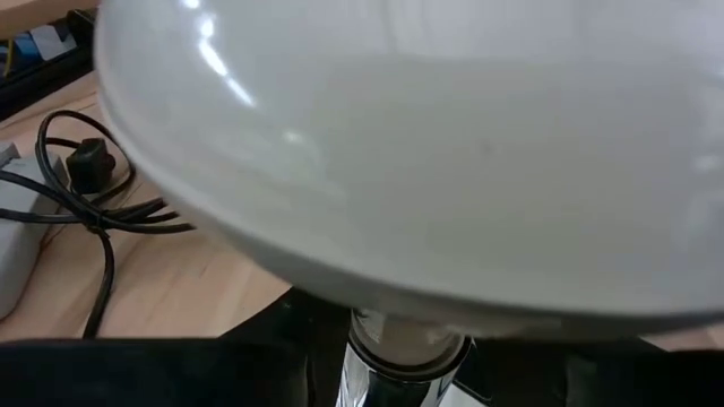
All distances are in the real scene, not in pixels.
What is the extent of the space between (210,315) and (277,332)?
0.14 m

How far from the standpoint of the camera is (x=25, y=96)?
0.32 metres

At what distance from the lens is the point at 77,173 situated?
23.8 centimetres

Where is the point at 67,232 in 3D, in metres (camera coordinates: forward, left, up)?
(0.222, 0.182, -0.016)

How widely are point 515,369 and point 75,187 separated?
11.19 inches

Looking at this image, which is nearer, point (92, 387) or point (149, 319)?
point (92, 387)

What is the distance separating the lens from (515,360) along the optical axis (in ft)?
0.23

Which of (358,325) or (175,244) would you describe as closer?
(358,325)

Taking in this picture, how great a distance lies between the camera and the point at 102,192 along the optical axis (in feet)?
0.81

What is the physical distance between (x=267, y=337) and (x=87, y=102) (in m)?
0.38

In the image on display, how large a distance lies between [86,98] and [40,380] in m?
0.39

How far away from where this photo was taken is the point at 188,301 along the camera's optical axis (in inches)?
7.52

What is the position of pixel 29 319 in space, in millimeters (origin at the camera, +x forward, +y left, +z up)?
(178, 165, -55)

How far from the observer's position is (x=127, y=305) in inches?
7.35

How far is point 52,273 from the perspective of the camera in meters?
0.20

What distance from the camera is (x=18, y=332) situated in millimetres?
172

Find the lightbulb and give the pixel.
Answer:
(430, 147)

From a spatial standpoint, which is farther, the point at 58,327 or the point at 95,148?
the point at 95,148
